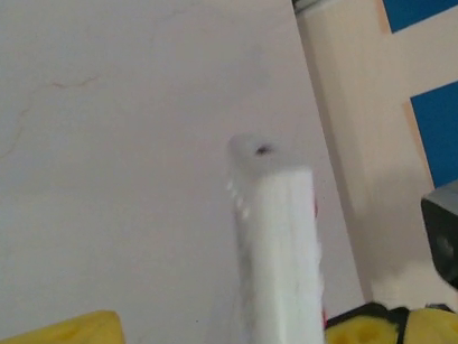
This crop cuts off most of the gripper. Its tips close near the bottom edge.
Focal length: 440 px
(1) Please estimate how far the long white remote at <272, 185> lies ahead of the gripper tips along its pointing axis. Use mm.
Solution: 24 mm
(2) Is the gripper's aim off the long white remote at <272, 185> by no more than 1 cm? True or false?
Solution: False
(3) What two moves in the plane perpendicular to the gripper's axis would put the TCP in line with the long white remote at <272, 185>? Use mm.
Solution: Right 2 mm, up 22 mm
